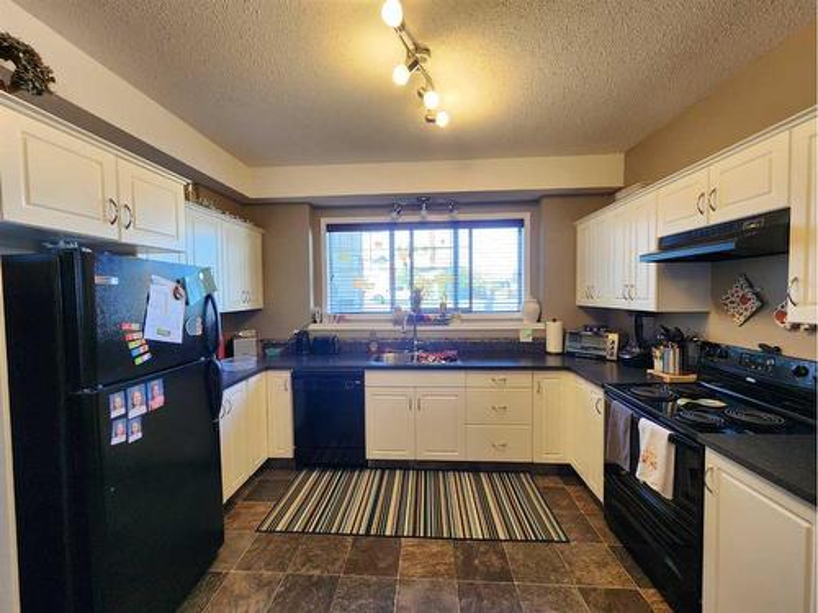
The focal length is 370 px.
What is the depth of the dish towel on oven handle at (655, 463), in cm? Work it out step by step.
Edges: (640, 418), (670, 499)
Actual size ~ 38.8 cm
Size in pixels = sqrt((670 - 640)**2 + (499 - 418)**2) = 86 px
Distance from the camera = focal length * actual size / size in pixels = 370 * 38.8 / 86 = 166.9 cm
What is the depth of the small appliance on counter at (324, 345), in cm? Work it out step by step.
Edges: (310, 345), (338, 345)
Actual size ~ 27.5 cm
Size in pixels = 338 - 310 = 28 px
Distance from the camera = focal length * actual size / size in pixels = 370 * 27.5 / 28 = 363.4 cm
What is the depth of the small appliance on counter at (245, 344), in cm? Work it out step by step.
Edges: (245, 330), (245, 357)
Actual size ~ 25.8 cm
Size in pixels = 357 - 330 = 27 px
Distance from the camera = focal length * actual size / size in pixels = 370 * 25.8 / 27 = 353.6 cm
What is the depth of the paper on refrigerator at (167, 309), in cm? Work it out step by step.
Edges: (169, 279), (162, 342)
Actual size ~ 27.8 cm
Size in pixels = sqrt((169 - 162)**2 + (342 - 279)**2) = 63 px
Distance from the camera = focal length * actual size / size in pixels = 370 * 27.8 / 63 = 163.3 cm
